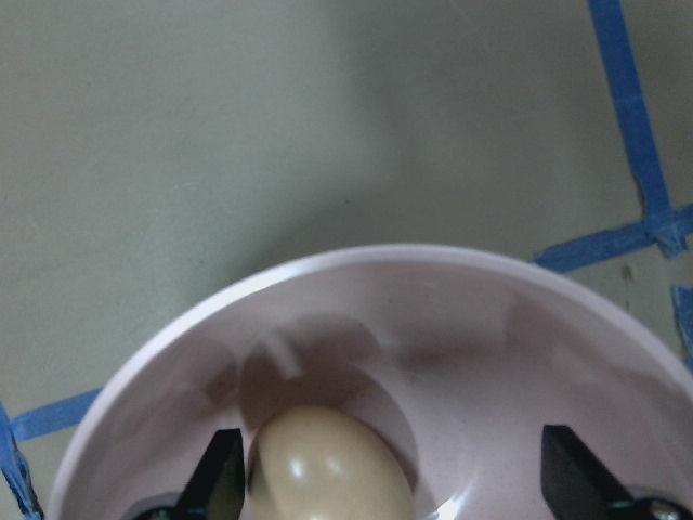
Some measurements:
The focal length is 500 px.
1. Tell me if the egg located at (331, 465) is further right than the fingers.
no
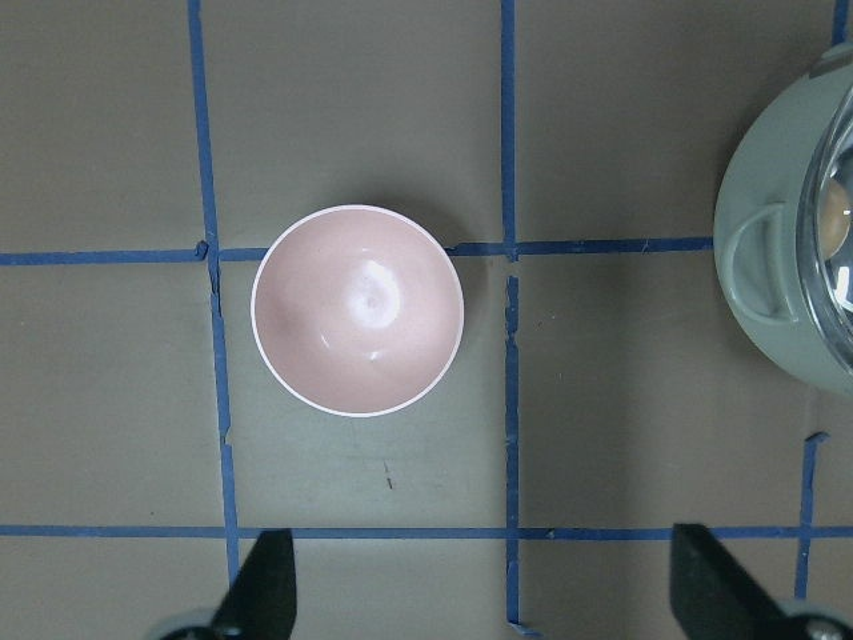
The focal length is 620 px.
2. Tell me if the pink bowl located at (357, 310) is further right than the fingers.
no
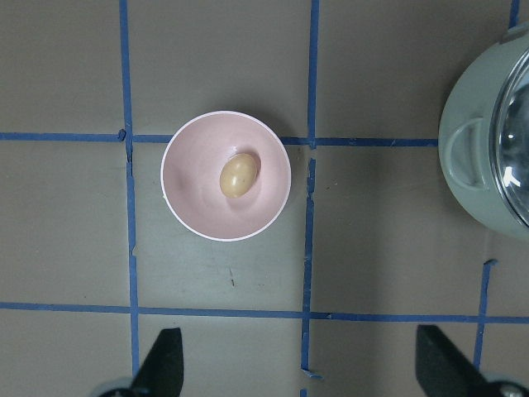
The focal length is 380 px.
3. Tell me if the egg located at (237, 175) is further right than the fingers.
no
